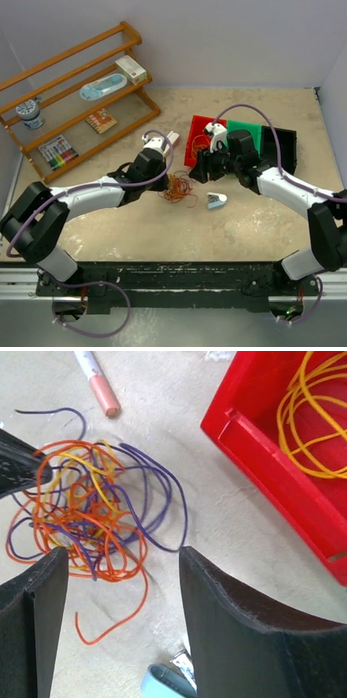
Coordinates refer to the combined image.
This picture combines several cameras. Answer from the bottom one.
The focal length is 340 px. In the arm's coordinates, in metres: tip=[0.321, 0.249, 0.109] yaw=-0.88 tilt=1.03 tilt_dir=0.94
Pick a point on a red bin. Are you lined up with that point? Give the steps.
Red bin: pixel (274, 473)
Going straight down, the gripper lands at: (177, 549)
Offset right in the image ≈ 0.064 m
Offset up in the image ≈ 0.042 m
Image right, in the arm's axes = (cos(yaw), sin(yaw)) = (cos(-0.88), sin(-0.88)) = (0.637, -0.771)
Image up, in the arm's axes = (-sin(yaw), cos(yaw)) = (0.771, 0.637)
Move = offset right · image right + offset up · image up = 0.064 · (0.637, -0.771) + 0.042 · (0.771, 0.637) = (0.073, -0.023) m
Goal = tip + move = (0.321, 0.249) + (0.073, -0.023) = (0.394, 0.226) m
Length of the move = √(0.073² + (-0.023)²) = 0.077 m
Lined up (within 0.02 m)? 0.077 ≥ 0.02, so no
